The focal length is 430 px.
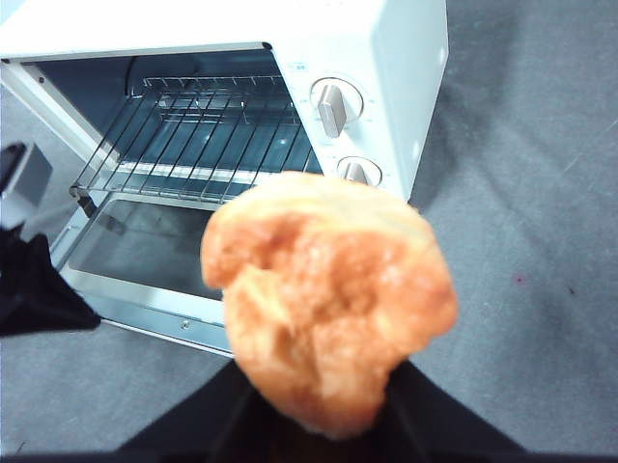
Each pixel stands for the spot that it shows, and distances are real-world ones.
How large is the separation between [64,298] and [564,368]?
375mm

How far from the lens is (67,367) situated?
417mm

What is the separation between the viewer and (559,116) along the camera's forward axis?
417mm

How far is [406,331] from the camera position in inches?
2.97

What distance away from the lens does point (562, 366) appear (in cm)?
30.4

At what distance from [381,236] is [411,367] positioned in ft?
0.11

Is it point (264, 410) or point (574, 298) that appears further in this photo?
point (574, 298)

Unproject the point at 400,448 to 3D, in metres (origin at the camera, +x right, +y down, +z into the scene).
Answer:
(0.015, 0.039, 0.078)

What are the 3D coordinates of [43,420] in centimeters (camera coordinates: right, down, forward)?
(-24.6, 17.2, 39.3)

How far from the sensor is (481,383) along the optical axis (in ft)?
1.02

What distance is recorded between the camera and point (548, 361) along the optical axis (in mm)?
307

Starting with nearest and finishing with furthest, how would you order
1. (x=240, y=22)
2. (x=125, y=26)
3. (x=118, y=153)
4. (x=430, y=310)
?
(x=430, y=310) < (x=240, y=22) < (x=125, y=26) < (x=118, y=153)

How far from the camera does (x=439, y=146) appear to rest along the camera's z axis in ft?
1.44

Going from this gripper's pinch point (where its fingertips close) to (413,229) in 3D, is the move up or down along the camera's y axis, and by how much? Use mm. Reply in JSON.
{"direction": "up", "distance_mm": 30}

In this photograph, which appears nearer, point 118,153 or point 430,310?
point 430,310

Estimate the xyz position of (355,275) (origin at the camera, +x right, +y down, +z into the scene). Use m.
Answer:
(0.007, 0.008, 0.075)

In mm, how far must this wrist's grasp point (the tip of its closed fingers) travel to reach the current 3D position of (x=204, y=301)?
310

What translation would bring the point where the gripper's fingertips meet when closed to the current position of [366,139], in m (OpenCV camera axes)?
(0.035, -0.095, 0.189)

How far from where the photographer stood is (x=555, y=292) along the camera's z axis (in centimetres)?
33.1

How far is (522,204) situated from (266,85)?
1.011 feet

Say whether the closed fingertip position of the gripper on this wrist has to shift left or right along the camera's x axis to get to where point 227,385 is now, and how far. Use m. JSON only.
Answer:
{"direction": "left", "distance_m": 0.019}

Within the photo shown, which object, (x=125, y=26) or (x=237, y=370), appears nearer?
(x=237, y=370)

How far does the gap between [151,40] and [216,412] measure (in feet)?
0.96

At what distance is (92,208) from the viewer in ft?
1.54

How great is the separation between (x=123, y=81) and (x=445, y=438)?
530 mm

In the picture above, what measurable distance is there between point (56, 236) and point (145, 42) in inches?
12.78

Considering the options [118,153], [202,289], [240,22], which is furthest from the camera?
[118,153]
